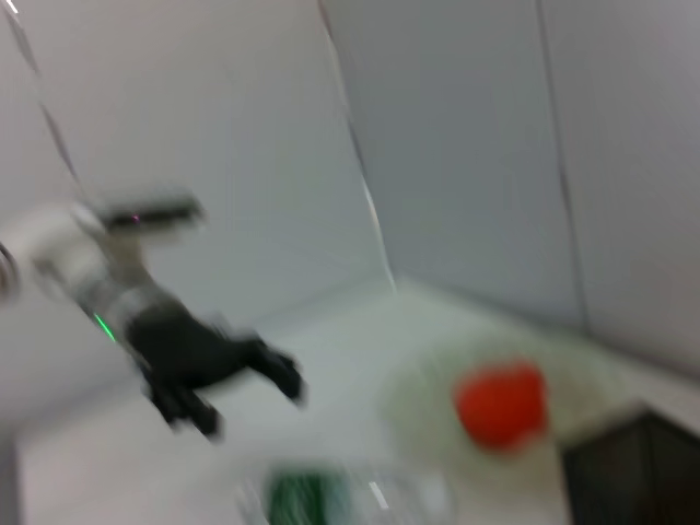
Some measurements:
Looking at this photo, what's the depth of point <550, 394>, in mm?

Point <550, 394> sits 662 mm from the camera.

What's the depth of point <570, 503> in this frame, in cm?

The camera sees point <570, 503> at a depth of 43.5 cm.

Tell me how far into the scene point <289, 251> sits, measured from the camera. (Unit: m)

In this image, the depth of point <289, 251> is roughly 1.034 m.

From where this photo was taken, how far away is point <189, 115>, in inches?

Point <189, 115> sits 36.1 in from the camera.

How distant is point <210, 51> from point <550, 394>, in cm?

A string stretched from point <550, 394> to point <210, 51> would measure 62.6 cm.

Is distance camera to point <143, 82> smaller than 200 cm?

yes

